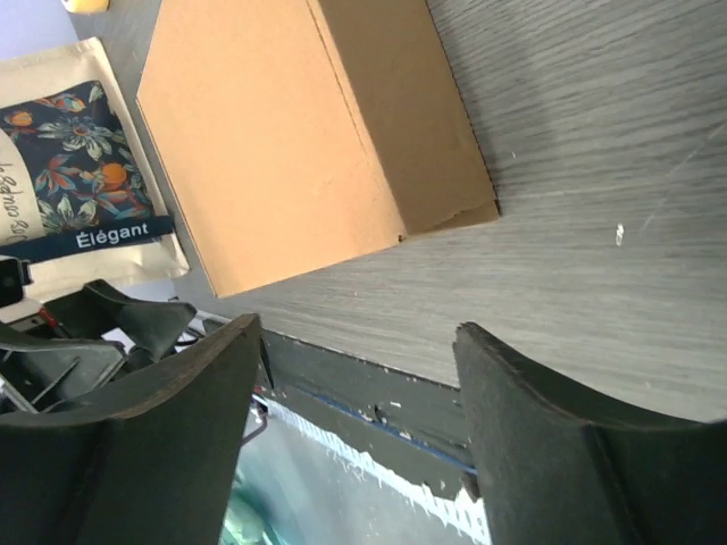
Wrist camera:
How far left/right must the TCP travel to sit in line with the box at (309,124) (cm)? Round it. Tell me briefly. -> Approximately 2 cm to the left.
